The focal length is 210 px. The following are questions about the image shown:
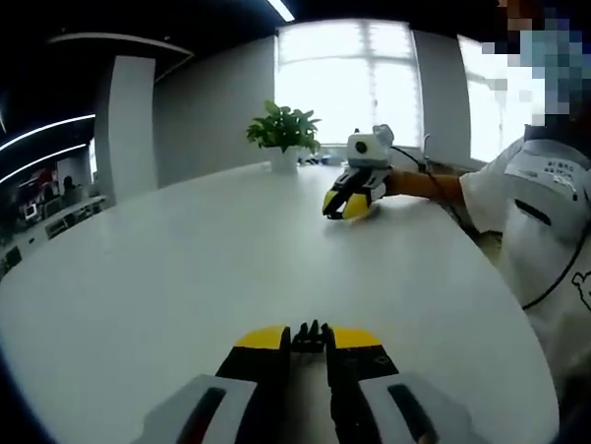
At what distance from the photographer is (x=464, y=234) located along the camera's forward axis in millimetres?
253

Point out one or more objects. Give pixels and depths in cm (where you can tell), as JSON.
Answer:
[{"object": "white shirt", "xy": [538, 268]}, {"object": "white table", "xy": [173, 278], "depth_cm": 19.3}, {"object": "potted plant", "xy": [284, 133], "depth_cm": 94.1}]

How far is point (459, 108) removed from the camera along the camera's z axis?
5.252 ft

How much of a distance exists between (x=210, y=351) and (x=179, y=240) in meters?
0.216

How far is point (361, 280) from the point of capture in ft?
0.602

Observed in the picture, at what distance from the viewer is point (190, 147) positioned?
111.14 inches

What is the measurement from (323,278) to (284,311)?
0.054 metres

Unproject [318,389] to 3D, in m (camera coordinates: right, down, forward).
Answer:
(0.012, 0.093, 0.088)

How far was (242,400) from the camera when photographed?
0.042 m

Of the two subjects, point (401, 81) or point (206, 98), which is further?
point (206, 98)

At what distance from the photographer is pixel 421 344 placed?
105 mm

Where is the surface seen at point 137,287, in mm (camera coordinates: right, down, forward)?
(-174, 69, 171)

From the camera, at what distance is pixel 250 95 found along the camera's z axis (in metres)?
2.337

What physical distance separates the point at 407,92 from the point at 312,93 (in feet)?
3.825

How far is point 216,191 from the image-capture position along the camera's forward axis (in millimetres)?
607

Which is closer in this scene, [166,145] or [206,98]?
[206,98]

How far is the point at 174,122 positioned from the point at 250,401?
377.4 cm

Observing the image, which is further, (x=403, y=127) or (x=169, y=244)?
(x=403, y=127)
